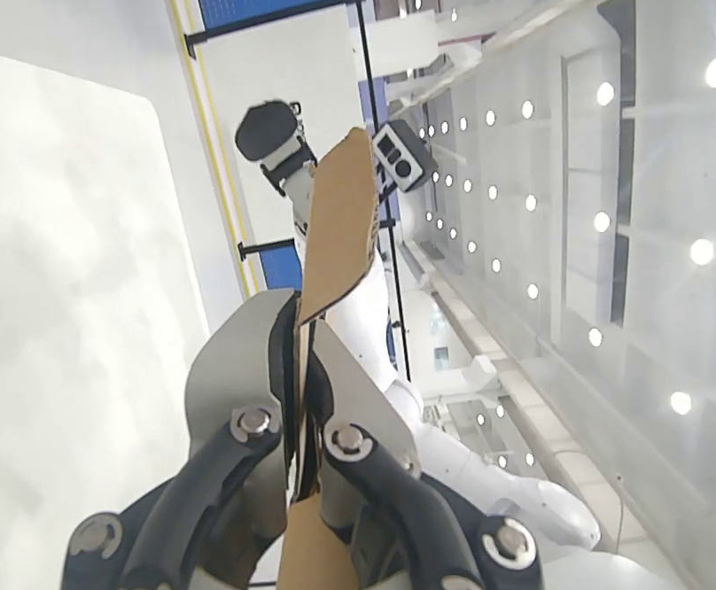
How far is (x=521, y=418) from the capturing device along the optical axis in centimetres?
597.0

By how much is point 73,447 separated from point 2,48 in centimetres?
134.6

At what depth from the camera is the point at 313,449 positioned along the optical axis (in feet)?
0.358

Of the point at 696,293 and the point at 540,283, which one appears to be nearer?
the point at 696,293

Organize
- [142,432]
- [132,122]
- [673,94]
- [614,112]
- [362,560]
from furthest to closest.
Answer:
1. [614,112]
2. [673,94]
3. [132,122]
4. [142,432]
5. [362,560]

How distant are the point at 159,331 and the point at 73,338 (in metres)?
0.188

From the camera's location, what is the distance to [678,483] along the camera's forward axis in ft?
13.916

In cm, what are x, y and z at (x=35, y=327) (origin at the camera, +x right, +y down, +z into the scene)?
(-27.7, 2.6, 33.0)

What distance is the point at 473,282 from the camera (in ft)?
24.842

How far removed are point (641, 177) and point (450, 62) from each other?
10.649ft

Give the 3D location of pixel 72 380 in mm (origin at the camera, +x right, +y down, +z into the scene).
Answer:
(-271, 80, 366)

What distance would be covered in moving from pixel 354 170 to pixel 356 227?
21 millimetres

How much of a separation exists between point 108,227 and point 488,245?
724.1cm

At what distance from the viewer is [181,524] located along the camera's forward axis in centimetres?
6.4

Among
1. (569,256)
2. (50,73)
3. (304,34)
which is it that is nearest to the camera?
(50,73)

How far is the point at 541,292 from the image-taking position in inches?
240.31

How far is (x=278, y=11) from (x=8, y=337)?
3.098 metres

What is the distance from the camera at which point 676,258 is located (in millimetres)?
4226

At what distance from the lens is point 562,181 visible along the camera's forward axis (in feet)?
18.099

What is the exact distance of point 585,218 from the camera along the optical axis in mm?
5266

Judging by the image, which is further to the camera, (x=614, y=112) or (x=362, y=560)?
(x=614, y=112)

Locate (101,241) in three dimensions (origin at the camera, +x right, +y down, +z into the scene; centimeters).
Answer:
(-28.8, -6.2, 44.9)
